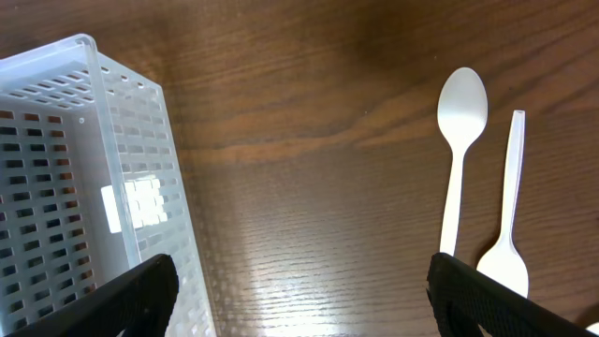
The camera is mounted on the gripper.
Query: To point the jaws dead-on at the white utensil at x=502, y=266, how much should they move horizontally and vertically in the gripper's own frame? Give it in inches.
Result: 6.2 inches right, 3.8 inches down.
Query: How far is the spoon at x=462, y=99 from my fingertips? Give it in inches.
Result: 8.4 inches.
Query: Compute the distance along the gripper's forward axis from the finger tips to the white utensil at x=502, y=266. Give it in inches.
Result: 4.3 inches.
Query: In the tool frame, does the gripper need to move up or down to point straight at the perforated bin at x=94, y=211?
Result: Down.
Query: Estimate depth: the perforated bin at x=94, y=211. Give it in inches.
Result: 11.5 inches.
